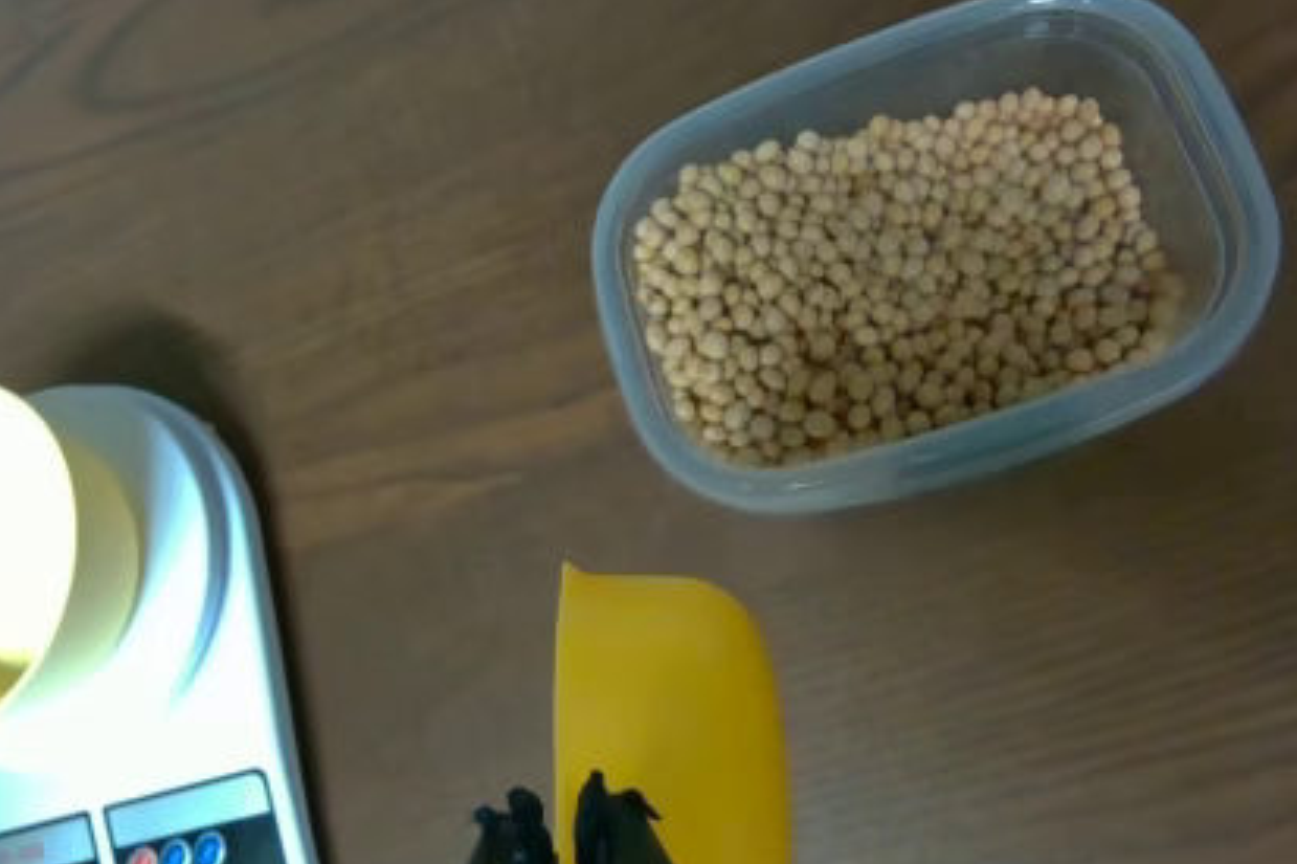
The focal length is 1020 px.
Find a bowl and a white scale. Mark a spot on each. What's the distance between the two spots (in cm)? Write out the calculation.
Bowl: at (1081, 42), depth ≈ 26.6 cm
White scale: at (124, 846), depth ≈ 35.8 cm
Offset in the image plane ≈ 37.6 cm
Depth offset = 35.8 − 26.6 = 9.2 cm
Total distance = √(offset in the image plane² + depth offset²) = √(37.6² + 9.2²) = 38.7 cm
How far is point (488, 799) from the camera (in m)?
0.340
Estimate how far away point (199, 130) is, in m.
0.435
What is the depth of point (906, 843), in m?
0.299
